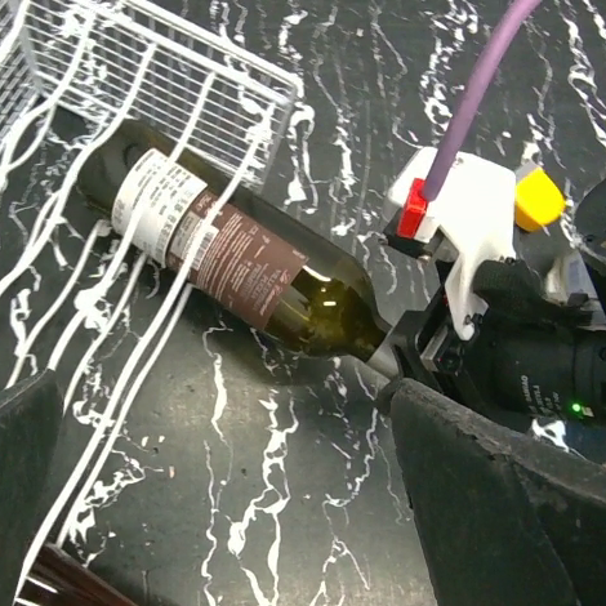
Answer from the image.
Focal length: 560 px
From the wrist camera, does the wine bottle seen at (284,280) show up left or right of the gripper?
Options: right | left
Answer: right
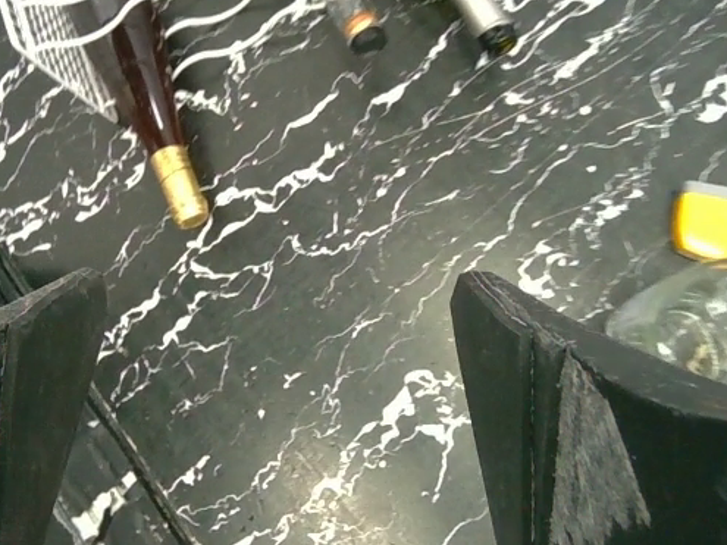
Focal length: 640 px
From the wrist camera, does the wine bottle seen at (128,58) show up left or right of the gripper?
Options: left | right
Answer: left
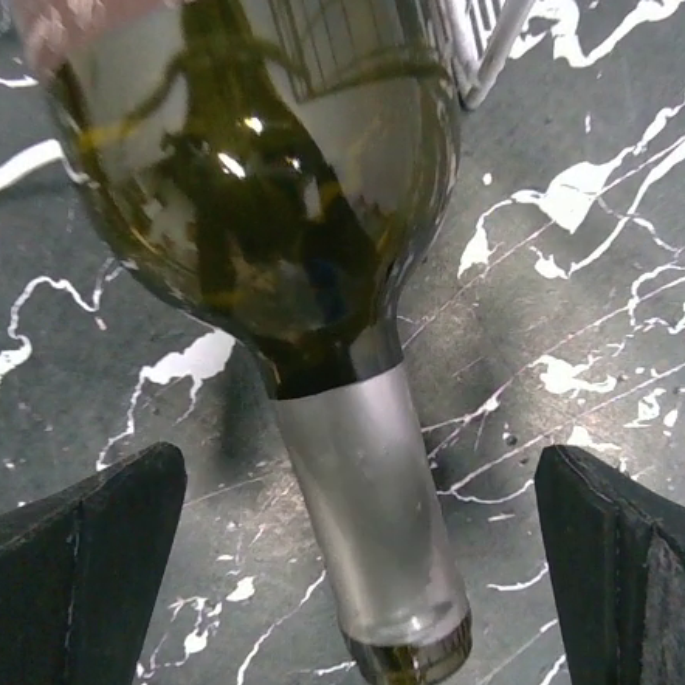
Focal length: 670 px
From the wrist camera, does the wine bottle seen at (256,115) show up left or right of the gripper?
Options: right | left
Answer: left
